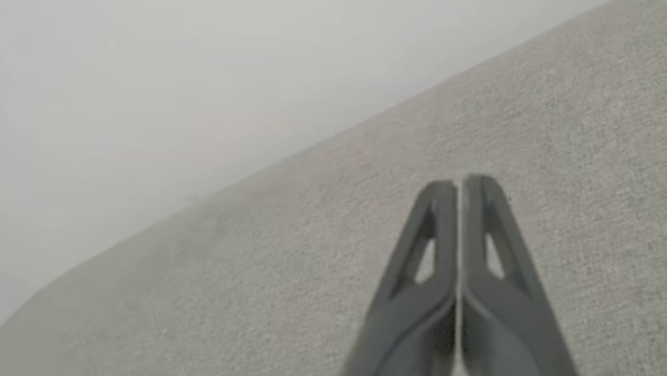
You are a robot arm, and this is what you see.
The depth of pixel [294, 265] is 15.5 in.
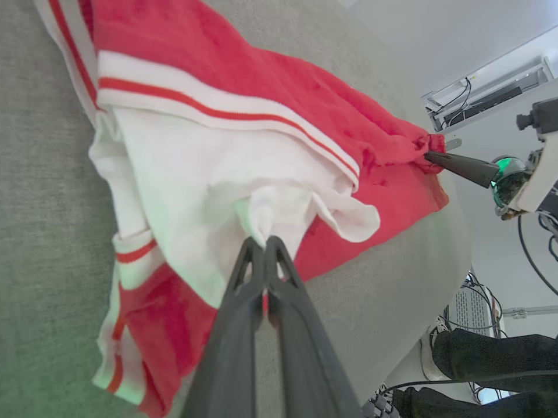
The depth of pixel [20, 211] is 3.8 in.
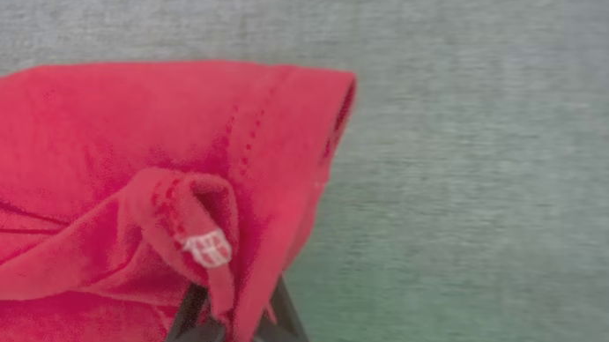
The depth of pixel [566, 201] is 5.0 in.
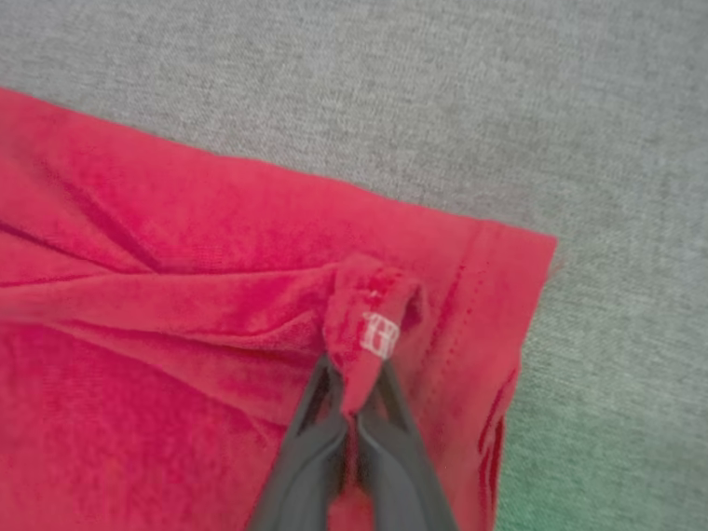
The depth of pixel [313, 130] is 5.2 in.
